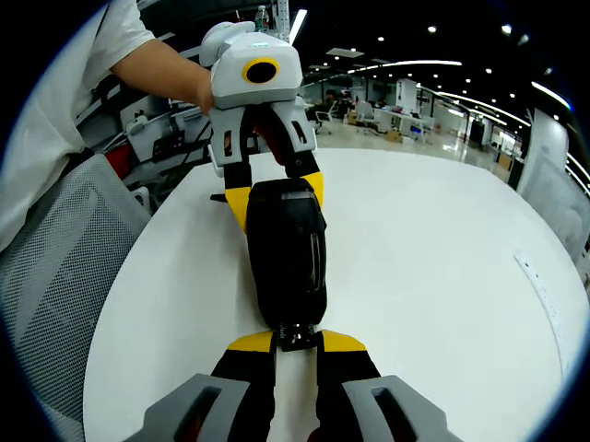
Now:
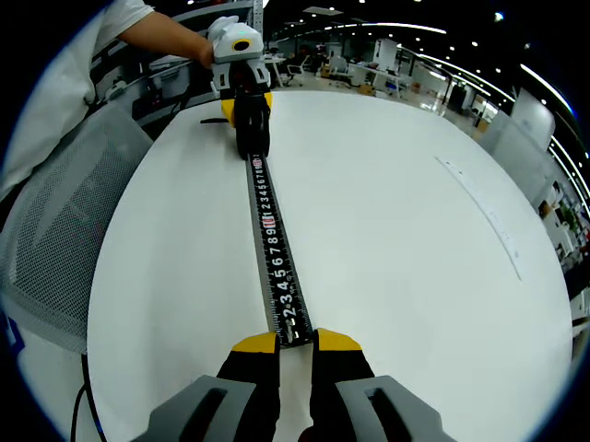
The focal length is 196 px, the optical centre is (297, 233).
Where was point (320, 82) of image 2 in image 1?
[347, 129]
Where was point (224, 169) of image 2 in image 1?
hidden
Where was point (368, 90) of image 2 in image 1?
[395, 137]
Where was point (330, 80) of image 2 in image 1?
[357, 127]
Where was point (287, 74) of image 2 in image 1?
[315, 121]
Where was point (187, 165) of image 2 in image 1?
[180, 306]
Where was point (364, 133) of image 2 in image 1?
[445, 242]
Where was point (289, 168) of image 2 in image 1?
hidden
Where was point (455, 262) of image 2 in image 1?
out of view
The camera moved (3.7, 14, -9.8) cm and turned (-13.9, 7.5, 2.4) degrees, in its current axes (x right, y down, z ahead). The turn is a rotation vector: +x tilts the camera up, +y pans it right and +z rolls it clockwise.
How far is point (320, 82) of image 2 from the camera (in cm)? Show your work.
Match in image 1: (347, 129)
Lens distortion: too large to triangulate
Depth by eye ≈ 347.5 cm
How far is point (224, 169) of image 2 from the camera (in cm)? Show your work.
Match in image 1: hidden, so can't triangulate
Depth by eye ≈ 23.4 cm
